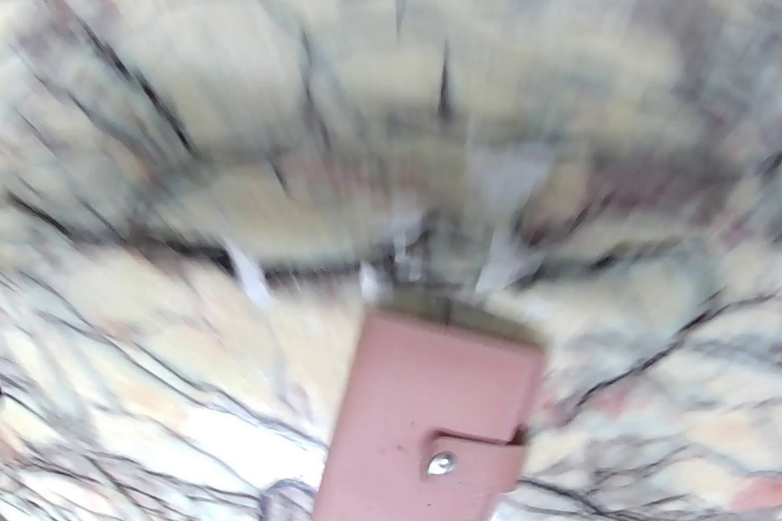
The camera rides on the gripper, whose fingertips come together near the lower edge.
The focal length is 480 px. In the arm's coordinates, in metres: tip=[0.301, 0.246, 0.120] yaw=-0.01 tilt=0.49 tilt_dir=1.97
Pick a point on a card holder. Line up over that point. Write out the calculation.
Card holder: pixel (394, 429)
Going straight down, the gripper lands at: (411, 387)
Gap right in the image ≈ -0.007 m
Gap up in the image ≈ -0.019 m
Image right, in the arm's axes = (cos(yaw), sin(yaw)) = (cos(-0.01), sin(-0.01)) = (1.000, -0.010)
Image up, in the arm's axes = (-sin(yaw), cos(yaw)) = (0.010, 1.000)
Move = gap right × image right + gap up × image up = -0.007 × (1.000, -0.010) + (-0.019) × (0.010, 1.000) = (-0.007, -0.019) m
New position = tip + move = (0.301, 0.246) + (-0.007, -0.019) = (0.294, 0.227) m
Distance to move = √((-0.007)² + (-0.019)²) = 0.02025 m
Already lined up (within 0.02 m)? 0.02025 ≥ 0.02, so no
